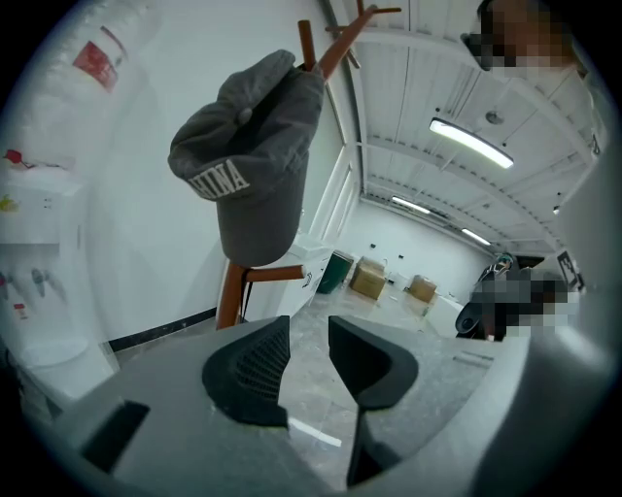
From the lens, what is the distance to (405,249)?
4619 millimetres

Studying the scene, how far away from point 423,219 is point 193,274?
585.5 centimetres

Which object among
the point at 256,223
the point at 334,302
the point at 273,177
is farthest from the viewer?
the point at 334,302

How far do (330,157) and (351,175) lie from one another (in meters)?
1.64

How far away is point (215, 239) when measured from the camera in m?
0.79

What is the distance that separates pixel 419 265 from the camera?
14.532 feet

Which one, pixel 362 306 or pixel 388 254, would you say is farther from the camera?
pixel 388 254

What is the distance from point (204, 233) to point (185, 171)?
78.8 cm

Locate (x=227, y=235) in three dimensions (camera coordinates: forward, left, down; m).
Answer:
(0.160, 0.098, -0.011)

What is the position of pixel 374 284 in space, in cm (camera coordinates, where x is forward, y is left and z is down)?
(272.9, -127.1, 80.2)

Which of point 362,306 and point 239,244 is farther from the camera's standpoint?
point 362,306

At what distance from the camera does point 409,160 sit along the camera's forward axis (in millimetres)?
2480

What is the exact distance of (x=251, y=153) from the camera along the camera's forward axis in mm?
102

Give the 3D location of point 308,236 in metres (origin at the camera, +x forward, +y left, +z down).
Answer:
(1.621, 0.026, -0.095)

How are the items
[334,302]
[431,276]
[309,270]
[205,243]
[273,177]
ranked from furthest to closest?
[431,276] > [334,302] > [309,270] > [205,243] > [273,177]

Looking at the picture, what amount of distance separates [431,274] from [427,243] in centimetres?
110.4

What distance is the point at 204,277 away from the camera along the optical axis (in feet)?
2.64

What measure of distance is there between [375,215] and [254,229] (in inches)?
217.36

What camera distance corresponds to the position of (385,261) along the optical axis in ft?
16.01

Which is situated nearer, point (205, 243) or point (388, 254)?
point (205, 243)

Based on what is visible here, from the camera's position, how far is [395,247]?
15.617ft

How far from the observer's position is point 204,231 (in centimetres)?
70.3

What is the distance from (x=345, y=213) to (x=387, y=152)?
2112 mm
